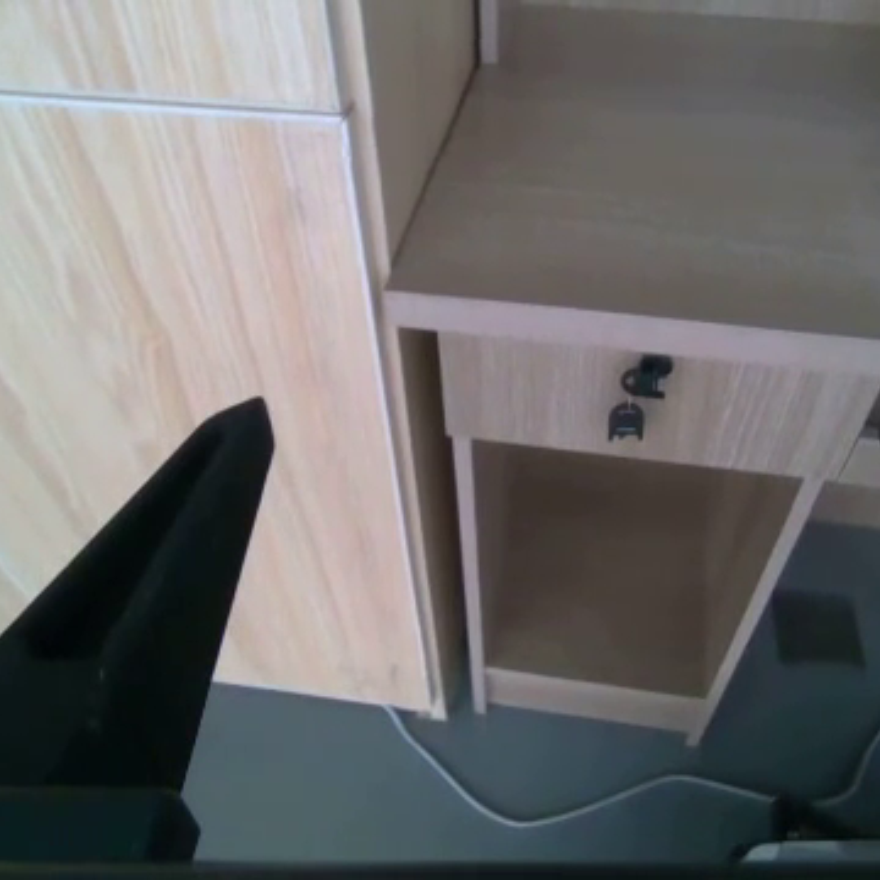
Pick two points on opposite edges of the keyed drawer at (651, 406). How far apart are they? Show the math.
Actual size ≈ 29.0 cm
Edge pixels: (443, 384), (861, 429)
Size in pixels = √((861 - 443)² + (429 - 384)²) = 420 px
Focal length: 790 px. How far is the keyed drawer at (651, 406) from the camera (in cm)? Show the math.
Depth = focal length · actual size / size in pixels = 790 · 29.0 / 420 = 54.5 cm
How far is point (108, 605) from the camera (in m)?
0.090
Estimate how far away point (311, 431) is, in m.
0.601
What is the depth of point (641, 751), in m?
1.010
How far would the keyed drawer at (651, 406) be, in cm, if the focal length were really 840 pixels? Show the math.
Depth = focal length · actual size / size in pixels = 840 · 29.0 / 420 = 58.0 cm
